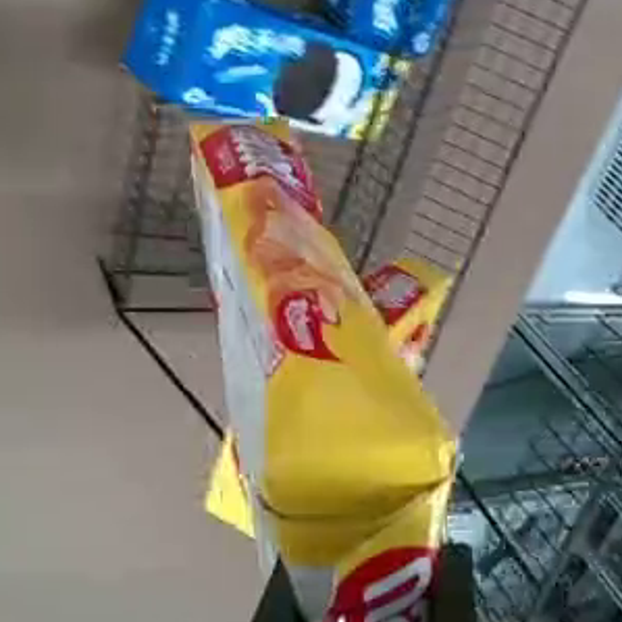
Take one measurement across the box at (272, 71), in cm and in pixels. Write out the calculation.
True size ≈ 16.2 cm
Edge pixels: (136, 21), (383, 113)
Size in pixels = √((383 − 136)² + (113 − 21)²) = 264 px
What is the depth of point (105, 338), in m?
0.618
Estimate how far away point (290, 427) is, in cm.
12.0
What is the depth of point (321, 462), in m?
0.116
